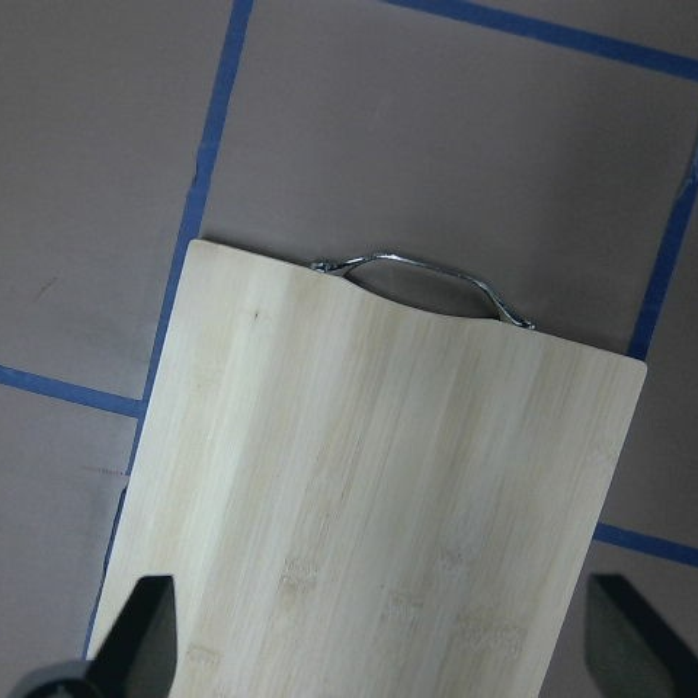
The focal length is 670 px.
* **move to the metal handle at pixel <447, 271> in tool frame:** right by 5 cm, up by 8 cm and forward by 20 cm
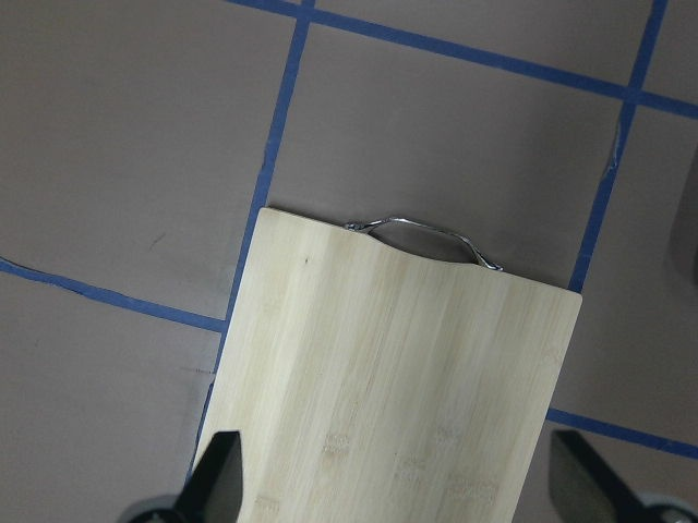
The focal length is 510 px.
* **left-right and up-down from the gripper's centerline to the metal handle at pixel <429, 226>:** right by 4 cm and up by 6 cm
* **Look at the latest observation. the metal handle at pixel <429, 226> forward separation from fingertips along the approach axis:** 22 cm
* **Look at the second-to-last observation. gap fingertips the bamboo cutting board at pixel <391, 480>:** 19 cm
